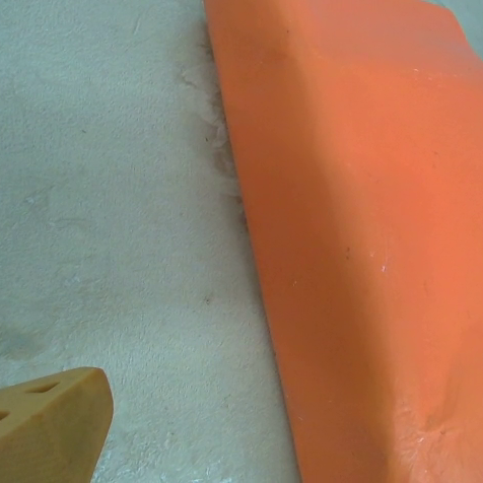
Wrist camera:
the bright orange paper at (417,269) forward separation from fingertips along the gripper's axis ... 7 cm
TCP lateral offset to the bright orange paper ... right by 5 cm
